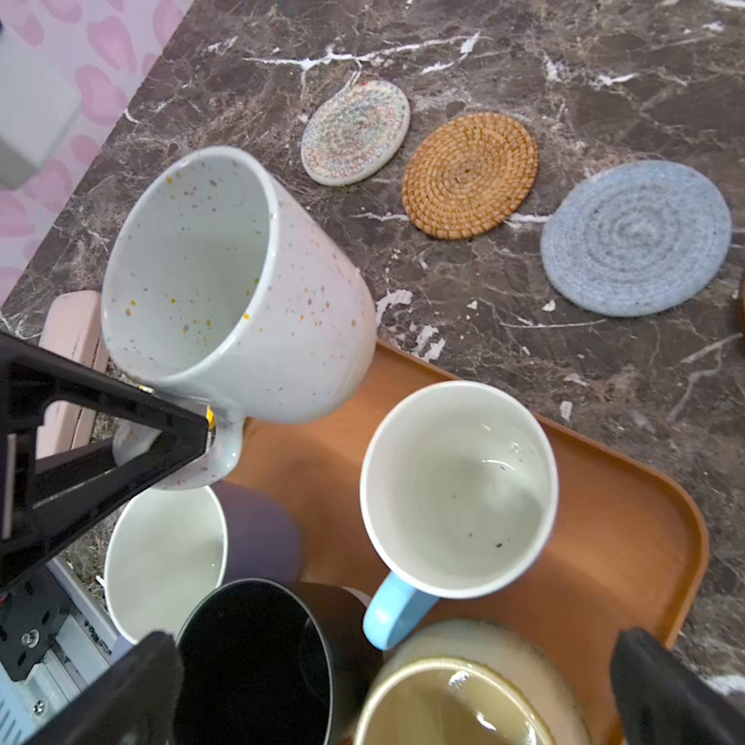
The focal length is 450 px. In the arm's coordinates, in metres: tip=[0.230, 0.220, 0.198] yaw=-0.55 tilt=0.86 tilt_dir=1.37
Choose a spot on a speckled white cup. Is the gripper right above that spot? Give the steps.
Speckled white cup: pixel (234, 291)
Spot straight below the gripper: (504, 596)
Offset right in the picture ~ -0.109 m
Offset up in the picture ~ 0.141 m
Picture right, in the arm's axes = (cos(yaw), sin(yaw)) = (cos(-0.55), sin(-0.55)) = (0.853, -0.523)
Picture up, in the arm's axes = (-sin(yaw), cos(yaw)) = (0.523, 0.853)
Move = offset right * picture right + offset up * picture up = -0.109 * (0.853, -0.523) + 0.141 * (0.523, 0.853) = (-0.019, 0.177) m
Goal = tip + move = (0.230, 0.220) + (-0.019, 0.177) = (0.211, 0.397) m
Distance to move = sqrt((-0.019)**2 + 0.177**2) = 0.178 m
Lined up (within 0.02 m)? 0.178 >= 0.02, so no
